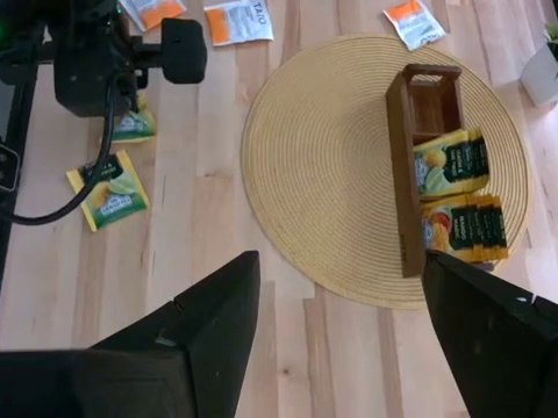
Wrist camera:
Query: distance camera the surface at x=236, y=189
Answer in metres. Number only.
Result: 0.443
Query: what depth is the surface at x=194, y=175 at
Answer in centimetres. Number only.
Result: 44.5
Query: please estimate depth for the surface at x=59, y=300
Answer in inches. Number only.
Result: 15.9
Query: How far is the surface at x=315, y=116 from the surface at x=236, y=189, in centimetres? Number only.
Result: 13.6
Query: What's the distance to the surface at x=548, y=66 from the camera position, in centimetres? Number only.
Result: 44.6
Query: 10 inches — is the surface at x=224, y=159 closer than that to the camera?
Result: Nope
